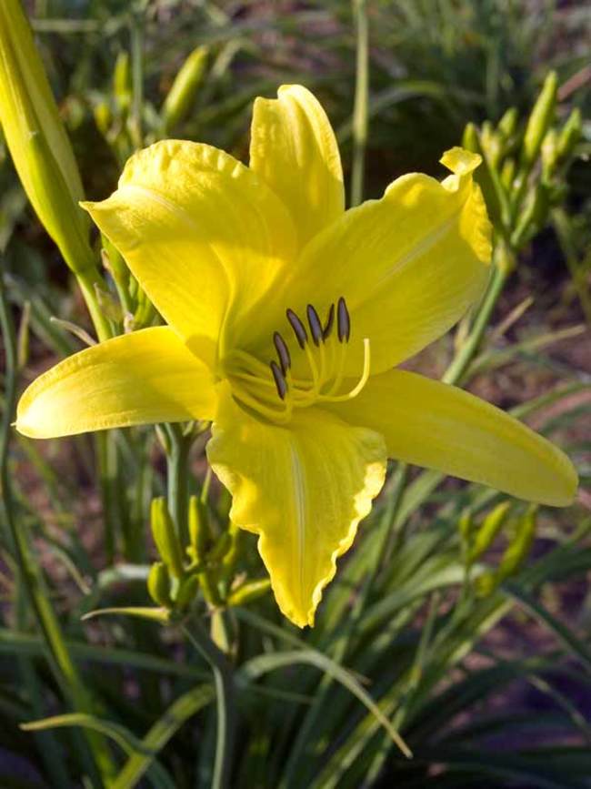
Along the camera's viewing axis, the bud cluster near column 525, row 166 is 0.444 metres out.
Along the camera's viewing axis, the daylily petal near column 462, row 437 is 0.382 metres out.
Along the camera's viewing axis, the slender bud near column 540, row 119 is 0.442 metres out.
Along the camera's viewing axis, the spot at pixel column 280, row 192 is 0.374 metres out.
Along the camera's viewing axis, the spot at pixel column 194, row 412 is 0.361 metres out.
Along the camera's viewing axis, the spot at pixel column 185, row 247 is 0.360 metres out.
